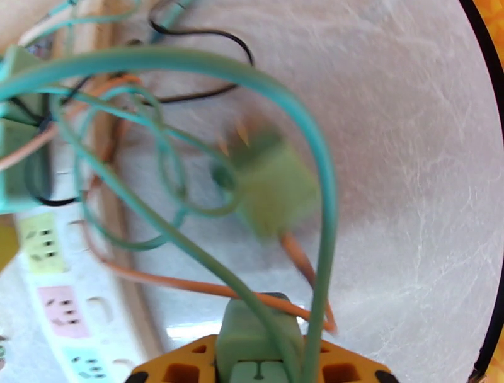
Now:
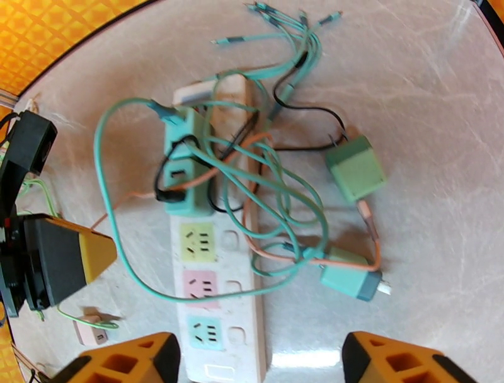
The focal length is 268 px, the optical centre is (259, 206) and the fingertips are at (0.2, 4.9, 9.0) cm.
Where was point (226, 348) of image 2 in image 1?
out of view
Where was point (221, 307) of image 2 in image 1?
[93, 335]
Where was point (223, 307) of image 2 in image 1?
[95, 334]
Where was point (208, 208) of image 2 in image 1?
[31, 197]
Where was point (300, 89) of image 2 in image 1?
[194, 10]
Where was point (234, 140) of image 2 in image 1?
[78, 87]
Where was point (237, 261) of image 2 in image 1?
[92, 267]
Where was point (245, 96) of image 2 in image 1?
[100, 25]
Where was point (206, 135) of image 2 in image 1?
[32, 84]
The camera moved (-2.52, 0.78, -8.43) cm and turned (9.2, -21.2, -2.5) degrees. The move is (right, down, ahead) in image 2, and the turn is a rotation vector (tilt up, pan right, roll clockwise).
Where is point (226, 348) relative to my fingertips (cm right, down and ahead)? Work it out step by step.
Same point in image 1: out of view, so can't triangulate
Depth: about 21.2 cm
Right of the camera: about -3.0 cm
Down from the camera: about 12.7 cm
Offset = (right, down, depth) - fingertips = (-3.0, 12.7, 21.2) - (0.2, 4.9, 9.0) = (-3.2, 7.8, 12.2) cm
Between the fingers? no
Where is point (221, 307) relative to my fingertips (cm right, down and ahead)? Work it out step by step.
Same point in image 1: (93, 335)
Lens distortion: too large to triangulate
Depth: about 21.6 cm
Right of the camera: about -3.3 cm
Down from the camera: about 8.7 cm
Offset = (right, down, depth) - fingertips = (-3.3, 8.7, 21.6) - (0.2, 4.9, 9.0) = (-3.5, 3.8, 12.6) cm
Between the fingers? no
